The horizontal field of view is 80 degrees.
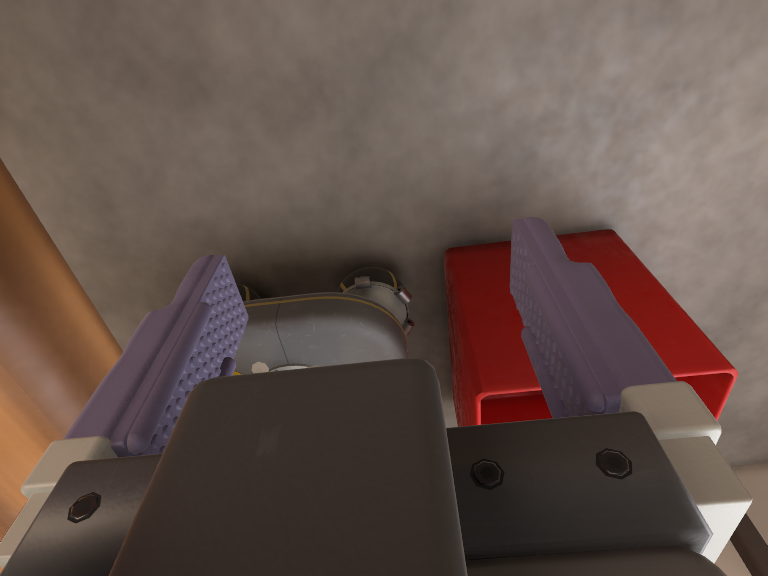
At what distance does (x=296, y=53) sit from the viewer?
839 mm

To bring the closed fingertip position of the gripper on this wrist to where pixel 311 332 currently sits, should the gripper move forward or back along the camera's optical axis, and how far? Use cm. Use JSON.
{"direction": "forward", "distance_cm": 73.0}

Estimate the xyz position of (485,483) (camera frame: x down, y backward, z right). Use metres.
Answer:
(0.027, -0.064, 0.014)

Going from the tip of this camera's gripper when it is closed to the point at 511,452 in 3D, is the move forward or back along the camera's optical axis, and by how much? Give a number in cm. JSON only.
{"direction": "back", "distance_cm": 9.0}

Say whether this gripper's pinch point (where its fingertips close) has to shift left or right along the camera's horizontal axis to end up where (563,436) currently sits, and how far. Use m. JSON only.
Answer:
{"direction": "right", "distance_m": 0.031}

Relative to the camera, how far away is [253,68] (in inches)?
33.57

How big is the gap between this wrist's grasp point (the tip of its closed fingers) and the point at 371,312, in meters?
0.76

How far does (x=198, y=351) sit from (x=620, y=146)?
1.03 metres

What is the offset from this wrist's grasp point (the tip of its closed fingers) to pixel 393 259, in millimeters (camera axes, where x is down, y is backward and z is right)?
(-63, -940, 27)

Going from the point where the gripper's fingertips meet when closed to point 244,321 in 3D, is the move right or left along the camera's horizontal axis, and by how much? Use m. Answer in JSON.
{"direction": "left", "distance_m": 0.046}

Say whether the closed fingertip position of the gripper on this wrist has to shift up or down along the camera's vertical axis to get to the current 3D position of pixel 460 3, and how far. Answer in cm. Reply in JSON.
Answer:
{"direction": "up", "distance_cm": 49.0}

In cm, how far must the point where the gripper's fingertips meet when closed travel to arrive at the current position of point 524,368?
64.3

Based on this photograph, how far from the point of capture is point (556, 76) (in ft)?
2.84

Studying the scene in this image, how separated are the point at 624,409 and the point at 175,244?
3.697 ft

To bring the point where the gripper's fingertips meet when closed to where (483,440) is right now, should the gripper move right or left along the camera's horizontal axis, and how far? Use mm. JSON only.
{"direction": "right", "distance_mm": 20}

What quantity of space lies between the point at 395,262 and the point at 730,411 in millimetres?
1198

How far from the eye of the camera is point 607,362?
92 millimetres

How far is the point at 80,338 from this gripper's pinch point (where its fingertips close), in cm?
11.4

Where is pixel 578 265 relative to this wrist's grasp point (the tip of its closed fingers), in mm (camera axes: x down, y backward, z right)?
(0, 38, 56)

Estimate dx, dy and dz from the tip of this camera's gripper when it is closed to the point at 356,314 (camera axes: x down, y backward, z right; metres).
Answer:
(0.057, -0.733, -0.049)
